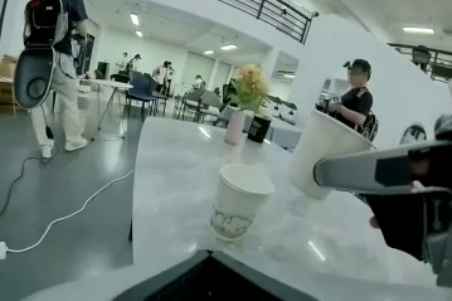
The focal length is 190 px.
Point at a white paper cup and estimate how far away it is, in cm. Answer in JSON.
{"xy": [241, 202], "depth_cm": 21.7}
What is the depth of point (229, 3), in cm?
382.8
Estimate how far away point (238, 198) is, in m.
0.216
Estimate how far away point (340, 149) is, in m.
0.135
